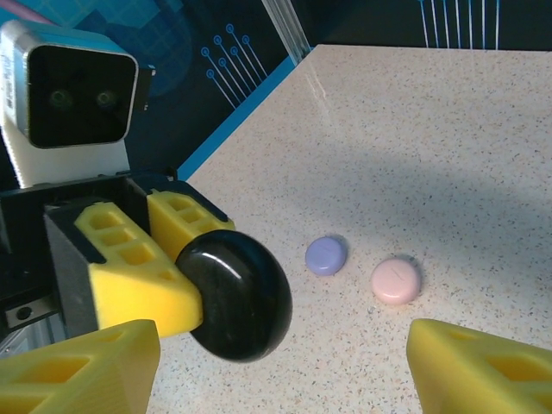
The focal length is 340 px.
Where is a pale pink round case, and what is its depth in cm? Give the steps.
Position in the image: (396, 280)
Edge pixels: (371, 279), (422, 279)
Size in the image = 422 − 371 = 51 px
Actual size ≈ 5.0 cm
Depth = focal length × actual size ÷ size in the image = 340 × 5.0 ÷ 51 = 33.3 cm
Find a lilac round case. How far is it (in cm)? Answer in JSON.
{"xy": [327, 255], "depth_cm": 39.7}
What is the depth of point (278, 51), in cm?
78.6
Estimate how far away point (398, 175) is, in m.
0.441
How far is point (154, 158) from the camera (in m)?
0.701
